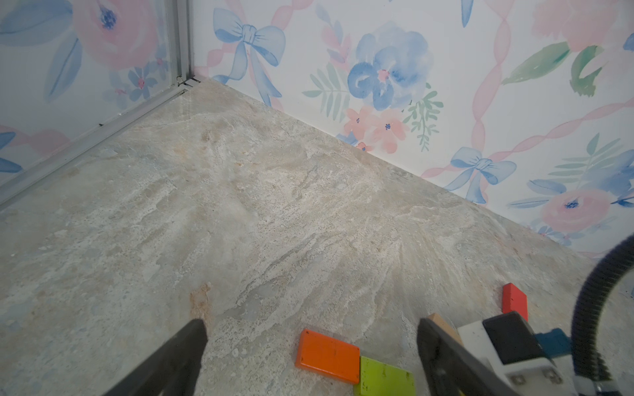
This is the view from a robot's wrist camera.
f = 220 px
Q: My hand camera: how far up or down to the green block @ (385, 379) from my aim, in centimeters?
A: 15.3 cm down.
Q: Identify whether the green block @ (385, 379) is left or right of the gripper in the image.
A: Right.
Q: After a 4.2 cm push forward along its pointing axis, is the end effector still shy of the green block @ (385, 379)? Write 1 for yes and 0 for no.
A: 1
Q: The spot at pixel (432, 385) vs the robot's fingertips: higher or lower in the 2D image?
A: Lower.
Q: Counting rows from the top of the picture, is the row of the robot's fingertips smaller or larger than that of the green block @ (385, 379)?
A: Smaller.
